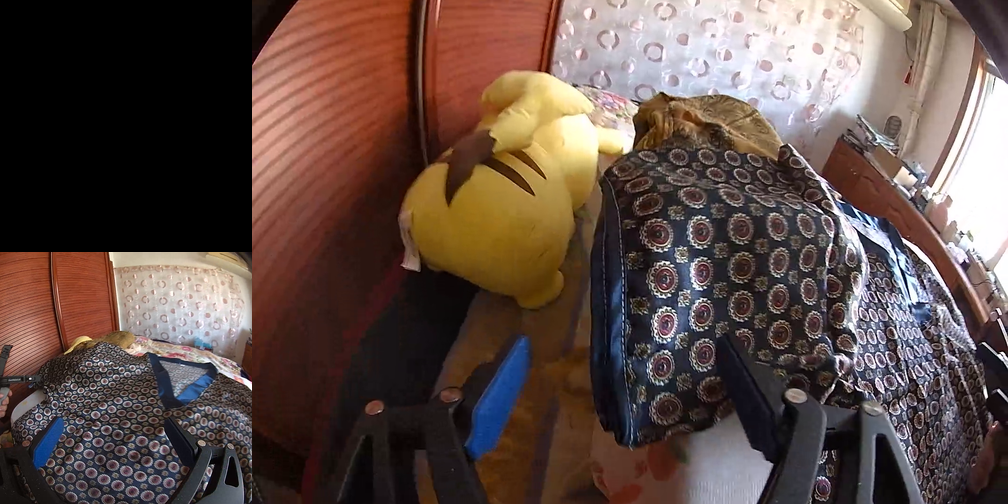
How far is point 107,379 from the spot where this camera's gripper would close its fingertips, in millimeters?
163

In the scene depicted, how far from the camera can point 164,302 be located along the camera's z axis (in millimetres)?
1665

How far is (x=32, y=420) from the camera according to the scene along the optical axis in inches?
6.33

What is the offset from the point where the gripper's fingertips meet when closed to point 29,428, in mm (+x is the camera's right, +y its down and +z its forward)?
(-154, 43, 19)

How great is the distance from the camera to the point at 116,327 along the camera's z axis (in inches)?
53.97

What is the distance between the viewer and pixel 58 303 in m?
0.661

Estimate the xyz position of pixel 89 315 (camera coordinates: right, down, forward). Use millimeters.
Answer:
(-325, -578, 986)

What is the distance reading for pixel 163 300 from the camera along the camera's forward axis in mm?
1660

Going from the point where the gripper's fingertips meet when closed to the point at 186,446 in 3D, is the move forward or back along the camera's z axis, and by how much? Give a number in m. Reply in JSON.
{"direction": "back", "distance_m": 0.061}

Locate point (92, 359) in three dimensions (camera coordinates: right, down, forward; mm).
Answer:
(-87, -48, 306)

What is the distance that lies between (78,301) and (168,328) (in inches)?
60.58

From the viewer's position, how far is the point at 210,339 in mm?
1576

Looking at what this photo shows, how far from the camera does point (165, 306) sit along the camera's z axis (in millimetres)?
1698

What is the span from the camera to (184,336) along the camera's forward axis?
5.872 feet

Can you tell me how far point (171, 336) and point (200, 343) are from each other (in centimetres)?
52.9

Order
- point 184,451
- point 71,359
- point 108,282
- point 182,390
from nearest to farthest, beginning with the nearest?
point 184,451 → point 182,390 → point 71,359 → point 108,282

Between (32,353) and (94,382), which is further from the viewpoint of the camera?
(32,353)

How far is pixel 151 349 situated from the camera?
46.47 inches

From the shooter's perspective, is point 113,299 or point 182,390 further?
point 113,299

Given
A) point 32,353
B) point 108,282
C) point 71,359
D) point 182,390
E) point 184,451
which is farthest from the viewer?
point 108,282

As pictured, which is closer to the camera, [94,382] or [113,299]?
[94,382]

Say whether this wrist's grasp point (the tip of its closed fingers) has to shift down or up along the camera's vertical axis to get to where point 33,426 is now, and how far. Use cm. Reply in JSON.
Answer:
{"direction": "down", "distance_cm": 3.9}

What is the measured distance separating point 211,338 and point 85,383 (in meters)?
2.079

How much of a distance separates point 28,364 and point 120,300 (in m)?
2.027

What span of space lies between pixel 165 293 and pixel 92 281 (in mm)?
1295

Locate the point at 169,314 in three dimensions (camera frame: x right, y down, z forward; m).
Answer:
(0.735, -1.051, 1.739)

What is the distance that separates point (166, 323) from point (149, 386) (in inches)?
77.05
